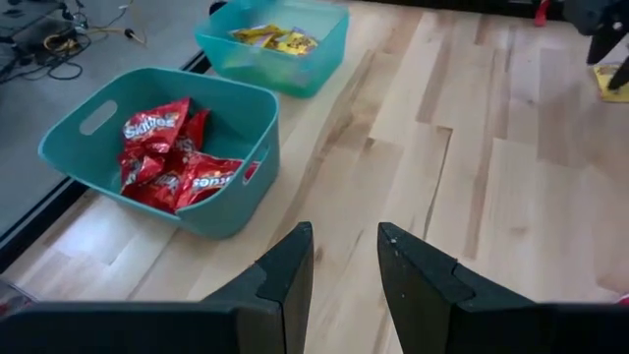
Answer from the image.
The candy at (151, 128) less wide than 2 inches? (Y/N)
N.
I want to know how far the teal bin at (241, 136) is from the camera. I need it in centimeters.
36.4 centimeters, roughly.
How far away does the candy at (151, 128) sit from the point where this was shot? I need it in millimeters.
I'd say 334 millimeters.
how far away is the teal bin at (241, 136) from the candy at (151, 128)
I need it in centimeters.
roughly 9.3 centimeters
